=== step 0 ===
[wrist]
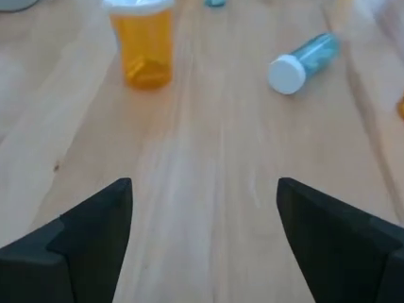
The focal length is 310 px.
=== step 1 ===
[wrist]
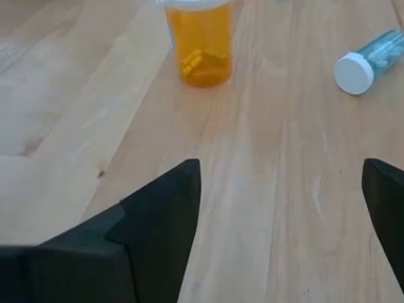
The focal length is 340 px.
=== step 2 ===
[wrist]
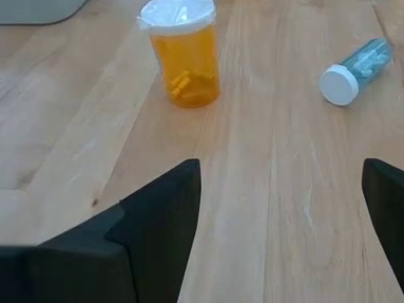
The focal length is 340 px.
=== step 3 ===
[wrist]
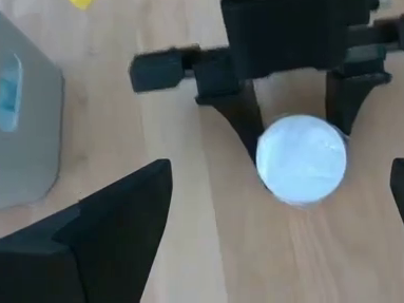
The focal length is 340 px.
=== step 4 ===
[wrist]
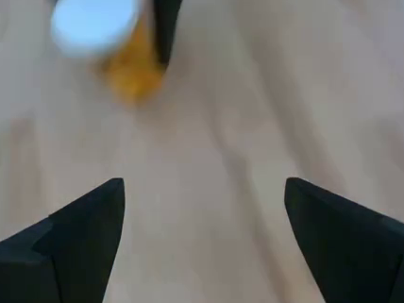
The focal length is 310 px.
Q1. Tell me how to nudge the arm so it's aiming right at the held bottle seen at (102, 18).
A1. 0.047 m to the left; 0.060 m up

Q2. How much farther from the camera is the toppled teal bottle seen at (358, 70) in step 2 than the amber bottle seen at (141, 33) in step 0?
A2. 0.038 m

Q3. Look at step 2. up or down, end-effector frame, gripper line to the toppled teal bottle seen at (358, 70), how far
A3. 0.006 m up

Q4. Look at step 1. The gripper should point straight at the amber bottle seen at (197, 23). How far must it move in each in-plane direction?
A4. 0.043 m to the left; 0.038 m up

